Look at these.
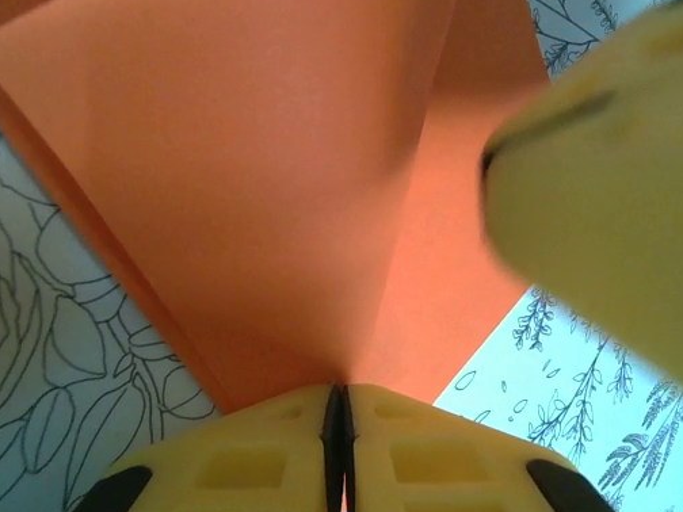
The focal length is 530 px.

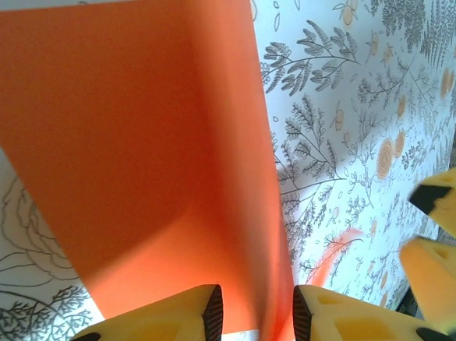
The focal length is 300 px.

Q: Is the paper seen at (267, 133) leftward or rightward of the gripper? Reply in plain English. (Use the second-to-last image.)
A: Looks like left.
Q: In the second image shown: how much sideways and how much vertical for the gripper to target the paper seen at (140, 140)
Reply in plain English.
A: 0.038 meters left and 0.042 meters up in the gripper frame.
